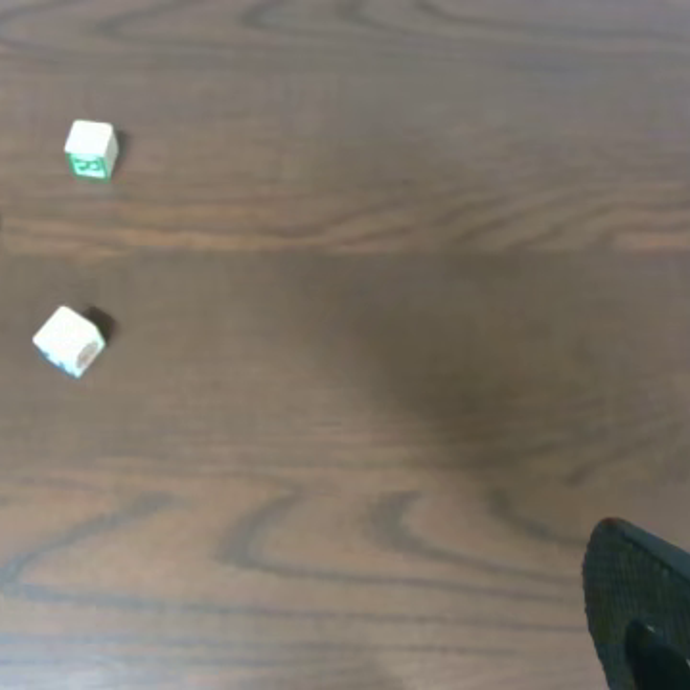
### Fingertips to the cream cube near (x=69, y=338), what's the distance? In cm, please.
33.9 centimeters

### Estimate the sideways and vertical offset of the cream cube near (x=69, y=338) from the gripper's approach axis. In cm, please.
13.5 centimeters left / 9.4 centimeters down

